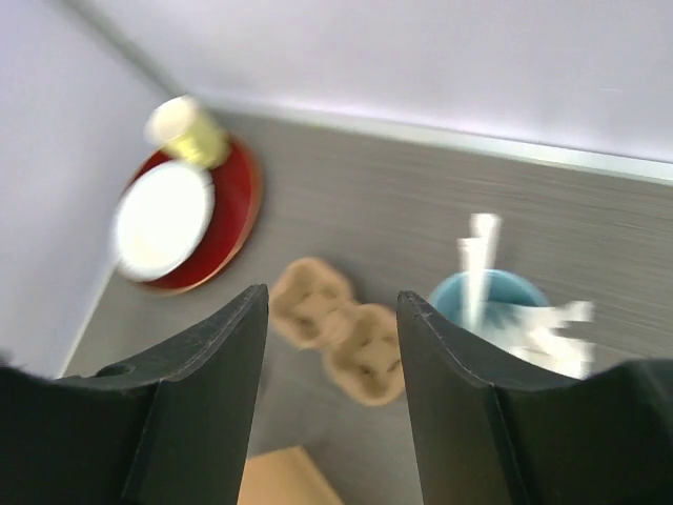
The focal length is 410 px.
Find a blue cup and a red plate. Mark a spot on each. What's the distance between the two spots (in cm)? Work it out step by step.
Blue cup: pixel (508, 288), depth ≈ 36.2 cm
Red plate: pixel (237, 179), depth ≈ 69.6 cm
Offset in the image plane ≈ 35.6 cm
Depth offset = 69.6 − 36.2 = 33.4 cm
Distance = √(offset in the image plane² + depth offset²) = √(35.6² + 33.4²) = 48.8 cm
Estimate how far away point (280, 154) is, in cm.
69.0
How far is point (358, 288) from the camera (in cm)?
56.8
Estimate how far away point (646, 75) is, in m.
0.389
